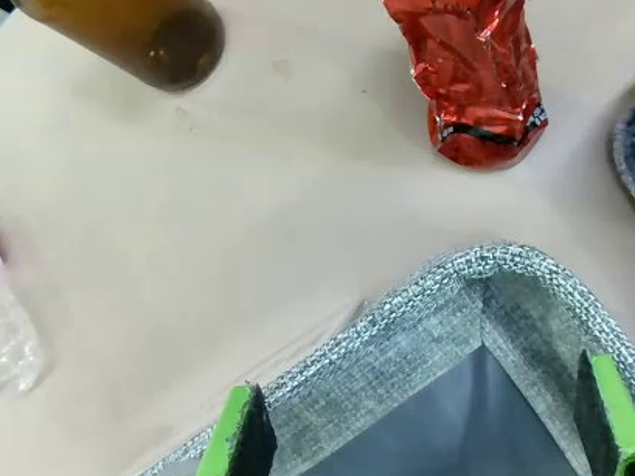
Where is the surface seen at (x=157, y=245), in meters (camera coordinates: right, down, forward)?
(-0.083, 0.004, 0.285)

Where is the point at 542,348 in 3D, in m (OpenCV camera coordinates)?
(0.085, 0.042, 0.199)

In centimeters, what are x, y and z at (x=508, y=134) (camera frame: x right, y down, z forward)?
(7.3, -4.0, 20.4)

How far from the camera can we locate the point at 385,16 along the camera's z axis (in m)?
0.261

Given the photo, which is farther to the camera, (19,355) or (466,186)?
(19,355)

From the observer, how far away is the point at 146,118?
295 millimetres

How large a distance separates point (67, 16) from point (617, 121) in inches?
9.33

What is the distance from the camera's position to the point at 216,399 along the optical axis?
26.7 centimetres

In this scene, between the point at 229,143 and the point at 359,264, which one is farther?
the point at 229,143

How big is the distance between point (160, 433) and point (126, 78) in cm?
19.8

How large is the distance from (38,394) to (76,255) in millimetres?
91

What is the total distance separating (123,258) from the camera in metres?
0.291

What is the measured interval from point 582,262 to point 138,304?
21.8cm

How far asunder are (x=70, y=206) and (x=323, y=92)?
16.0cm

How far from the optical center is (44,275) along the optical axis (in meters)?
0.307

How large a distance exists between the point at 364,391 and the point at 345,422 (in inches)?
0.67

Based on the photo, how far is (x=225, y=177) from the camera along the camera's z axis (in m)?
0.277

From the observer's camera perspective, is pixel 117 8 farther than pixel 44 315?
No

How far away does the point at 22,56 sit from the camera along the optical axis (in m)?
0.333

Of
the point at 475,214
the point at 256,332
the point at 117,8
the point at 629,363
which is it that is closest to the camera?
the point at 629,363

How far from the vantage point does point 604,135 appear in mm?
225

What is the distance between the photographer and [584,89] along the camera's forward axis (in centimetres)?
22.9

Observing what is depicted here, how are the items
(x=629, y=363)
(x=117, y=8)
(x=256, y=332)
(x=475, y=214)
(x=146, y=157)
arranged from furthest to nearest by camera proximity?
1. (x=146, y=157)
2. (x=256, y=332)
3. (x=475, y=214)
4. (x=117, y=8)
5. (x=629, y=363)
